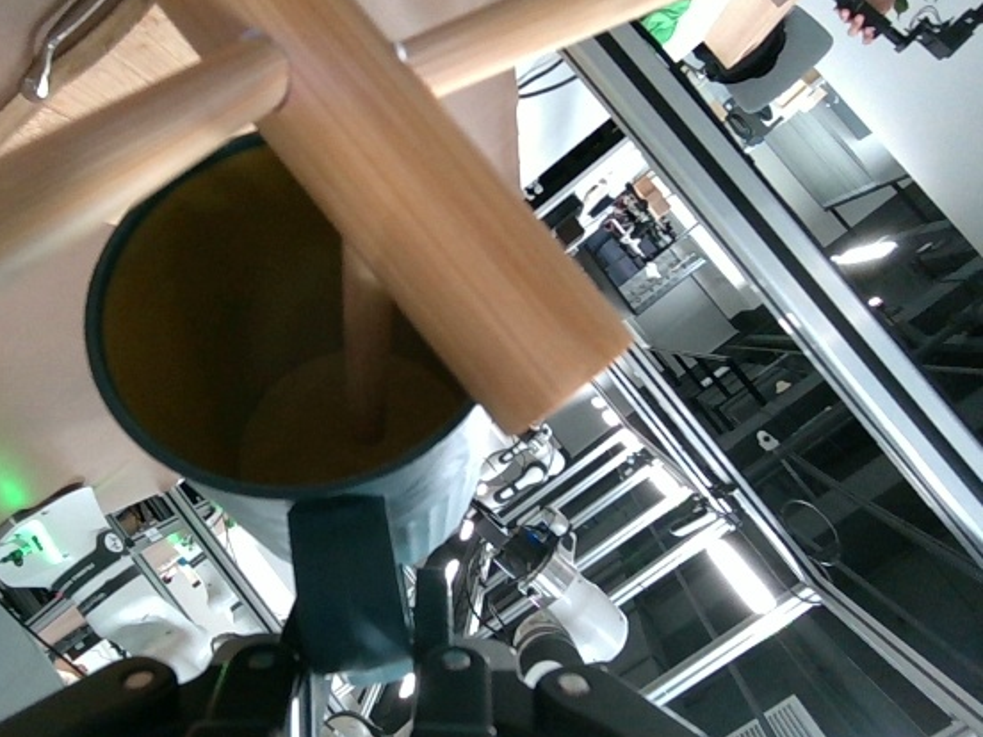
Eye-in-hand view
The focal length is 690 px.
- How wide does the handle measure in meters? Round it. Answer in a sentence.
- That'd be about 0.02m.
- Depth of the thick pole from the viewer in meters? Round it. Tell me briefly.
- Depth: 0.10m.
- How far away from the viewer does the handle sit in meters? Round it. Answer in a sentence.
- It's about 0.12m away.
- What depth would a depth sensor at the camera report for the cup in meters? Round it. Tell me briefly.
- Somewhere near 0.17m.
